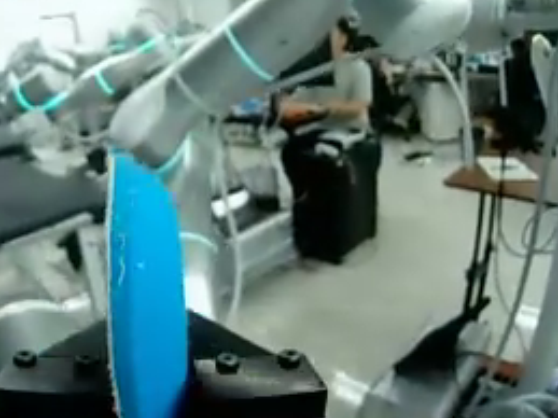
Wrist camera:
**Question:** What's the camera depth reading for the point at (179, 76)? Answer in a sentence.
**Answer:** In this image, the depth of the point at (179, 76) is roughly 59cm.

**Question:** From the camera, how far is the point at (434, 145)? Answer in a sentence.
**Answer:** The estimated depth of the point at (434, 145) from the camera is 450cm.

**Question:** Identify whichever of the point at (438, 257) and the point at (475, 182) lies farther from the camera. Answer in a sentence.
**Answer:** Of the point at (438, 257) and the point at (475, 182), the one farther from the camera is the point at (438, 257).

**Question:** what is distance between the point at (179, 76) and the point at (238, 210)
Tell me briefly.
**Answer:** Straight-line distance, the point at (179, 76) to the point at (238, 210): 161cm.

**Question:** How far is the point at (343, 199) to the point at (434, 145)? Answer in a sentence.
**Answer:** Going straight from the point at (343, 199) to the point at (434, 145) covers 265cm.

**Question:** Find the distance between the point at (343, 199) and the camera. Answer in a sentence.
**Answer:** The camera sees the point at (343, 199) at a depth of 226cm.

